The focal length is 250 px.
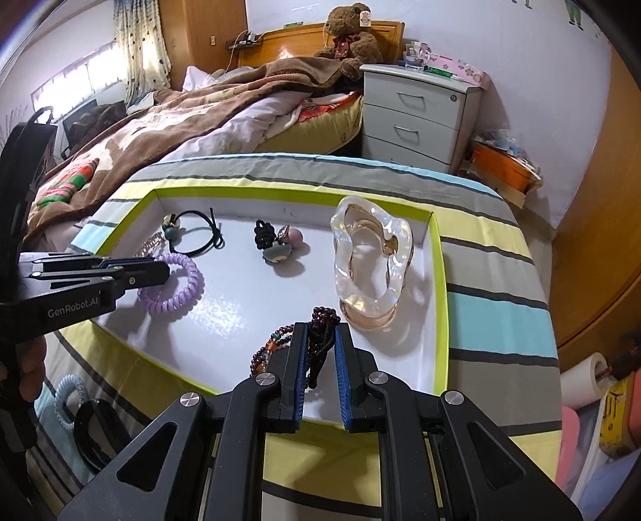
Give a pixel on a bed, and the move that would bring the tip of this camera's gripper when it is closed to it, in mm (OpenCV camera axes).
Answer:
(180, 132), offset (-426, -454, 454)

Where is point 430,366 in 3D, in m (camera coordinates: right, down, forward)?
(0.059, 0.051, 0.113)

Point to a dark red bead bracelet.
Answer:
(324, 321)

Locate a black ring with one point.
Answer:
(89, 433)

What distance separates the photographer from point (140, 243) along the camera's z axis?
202 millimetres

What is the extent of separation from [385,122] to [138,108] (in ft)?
7.319

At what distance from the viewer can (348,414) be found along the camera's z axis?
0.065 meters

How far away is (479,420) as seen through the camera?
5.1 centimetres

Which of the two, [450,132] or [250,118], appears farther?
[450,132]

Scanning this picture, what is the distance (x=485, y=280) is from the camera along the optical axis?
16.4 cm

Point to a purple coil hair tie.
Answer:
[182,295]

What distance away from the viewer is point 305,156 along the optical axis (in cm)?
28.6

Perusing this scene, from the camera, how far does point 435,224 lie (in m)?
0.158

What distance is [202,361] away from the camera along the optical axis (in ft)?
0.437

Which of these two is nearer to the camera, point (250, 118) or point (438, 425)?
point (438, 425)

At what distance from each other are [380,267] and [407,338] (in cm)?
5.7

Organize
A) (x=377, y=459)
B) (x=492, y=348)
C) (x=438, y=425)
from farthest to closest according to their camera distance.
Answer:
(x=492, y=348), (x=377, y=459), (x=438, y=425)

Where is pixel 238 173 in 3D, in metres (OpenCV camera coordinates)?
(-0.098, -0.117, 0.273)

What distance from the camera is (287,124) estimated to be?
0.694 m

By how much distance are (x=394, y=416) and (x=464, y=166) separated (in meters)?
1.052

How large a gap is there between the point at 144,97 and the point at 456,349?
2.808 meters

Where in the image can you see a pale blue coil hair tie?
(67, 395)
